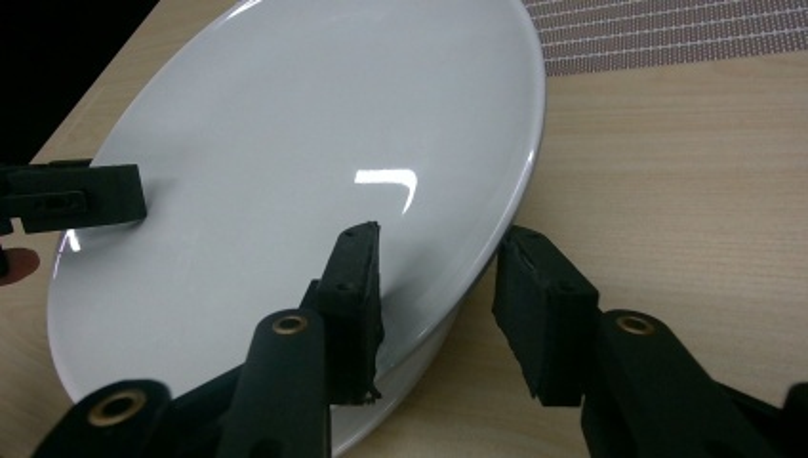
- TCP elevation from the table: 6.3 cm.
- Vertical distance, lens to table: 16.0 cm.
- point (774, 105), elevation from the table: 0.0 cm.
